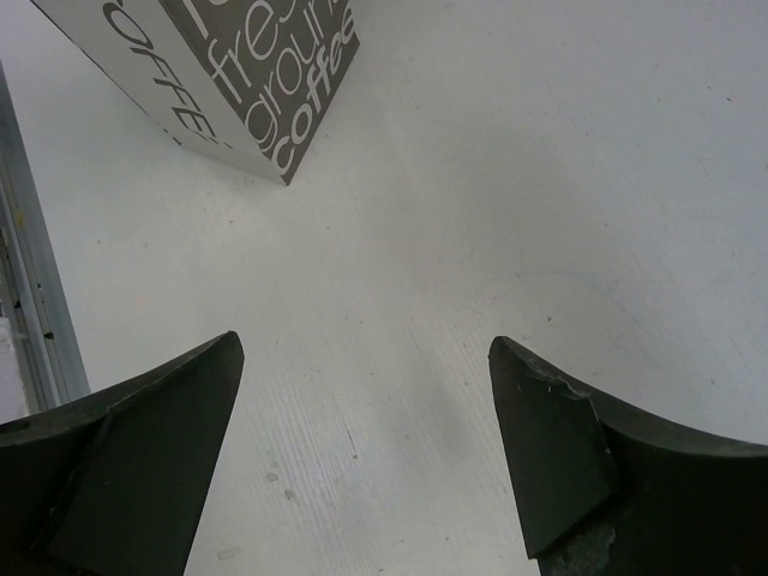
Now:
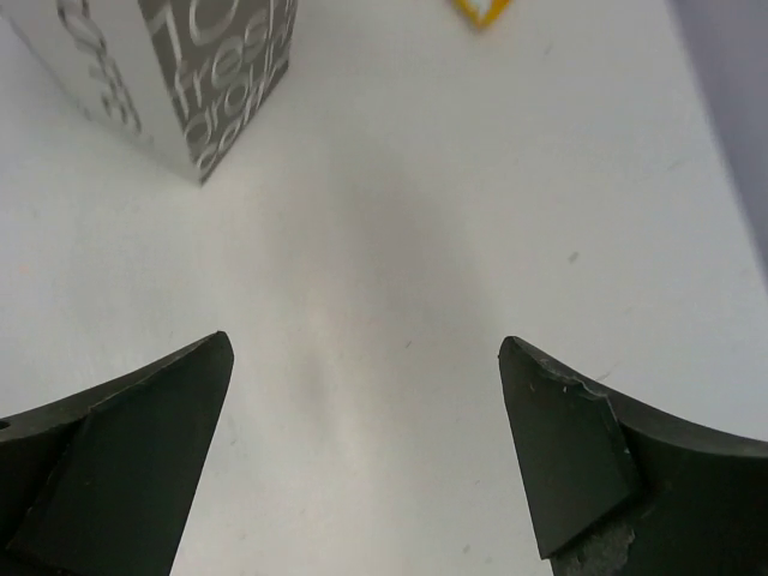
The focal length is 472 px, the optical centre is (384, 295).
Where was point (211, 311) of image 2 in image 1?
[312, 314]
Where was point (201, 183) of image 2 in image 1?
[285, 179]
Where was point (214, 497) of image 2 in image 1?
[340, 521]
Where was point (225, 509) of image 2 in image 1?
[353, 535]
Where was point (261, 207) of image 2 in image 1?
[350, 192]
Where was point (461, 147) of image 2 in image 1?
[576, 71]
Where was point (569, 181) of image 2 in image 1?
[744, 74]
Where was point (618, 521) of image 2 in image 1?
on the gripper
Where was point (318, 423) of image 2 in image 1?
[449, 427]
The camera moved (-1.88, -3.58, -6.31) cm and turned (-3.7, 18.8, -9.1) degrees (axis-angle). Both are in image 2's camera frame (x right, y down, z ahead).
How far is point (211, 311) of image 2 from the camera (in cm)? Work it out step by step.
Same point in image 1: (312, 314)
Lens distortion: small
Without the rotation = (312, 314) rotated by (3.7, -18.8, 9.1) degrees = (139, 257)
Shift in x = 139 - 211 = -72 px
Pixels from centre = 139 - 384 = -245 px
Depth = (focal length * move right - pixels from centre * move ahead) / shift = (472 * (-1.88) - (-245) * (-6.31)) / (-72) = (-887.36 - 1545.95) / (-72) = -2433.31 / (-72) = 33.8 cm
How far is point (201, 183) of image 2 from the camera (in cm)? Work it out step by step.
Same point in image 1: (285, 179)
Lens distortion: small
Without the rotation = (285, 179) rotated by (3.7, -18.8, 9.1) degrees = (128, 98)
Shift in y = 98 - 183 = -85 px
Pixels from centre = 98 - 295 = -197 px
Depth = (focal length * move down - pixels from centre * move ahead) / shift = (472 * (-3.58) - (-197) * (-6.31)) / (-85) = (-1689.76 - 1243.07) / (-85) = -2932.83 / (-85) = 34.5 cm
